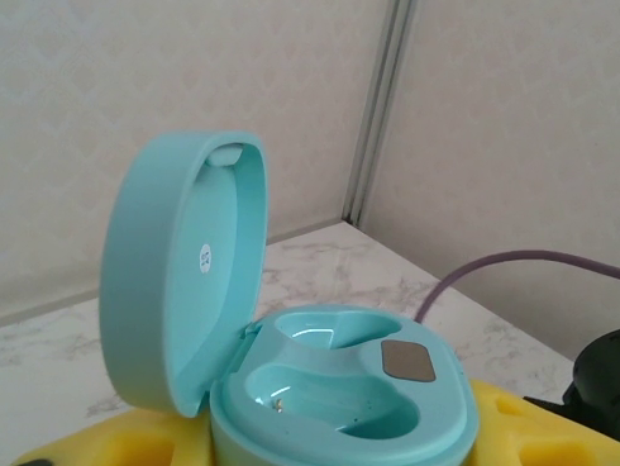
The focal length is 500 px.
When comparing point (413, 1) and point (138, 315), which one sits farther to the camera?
point (413, 1)

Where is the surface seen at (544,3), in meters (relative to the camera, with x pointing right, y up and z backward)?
(0.323, 0.316, -0.678)

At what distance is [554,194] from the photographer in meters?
0.725

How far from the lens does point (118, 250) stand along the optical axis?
66 mm

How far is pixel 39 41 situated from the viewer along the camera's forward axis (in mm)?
497

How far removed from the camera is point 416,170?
89.5 centimetres

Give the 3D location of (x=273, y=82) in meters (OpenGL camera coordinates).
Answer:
(-0.051, 0.214, -0.727)

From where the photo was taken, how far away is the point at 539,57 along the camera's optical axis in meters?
0.699

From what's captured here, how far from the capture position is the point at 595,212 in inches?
27.08

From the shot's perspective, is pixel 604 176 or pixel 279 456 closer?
pixel 279 456

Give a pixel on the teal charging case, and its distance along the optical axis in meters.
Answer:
[342,445], 0.065 meters

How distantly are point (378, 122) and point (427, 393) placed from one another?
872mm

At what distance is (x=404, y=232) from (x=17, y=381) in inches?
26.29

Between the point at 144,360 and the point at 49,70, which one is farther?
the point at 49,70

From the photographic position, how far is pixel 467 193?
83.2 centimetres

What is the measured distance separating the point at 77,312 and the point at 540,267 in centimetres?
66.7

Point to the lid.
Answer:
(182, 272)

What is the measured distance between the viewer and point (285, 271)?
0.768 meters

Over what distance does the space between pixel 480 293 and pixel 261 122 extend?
47.1 centimetres
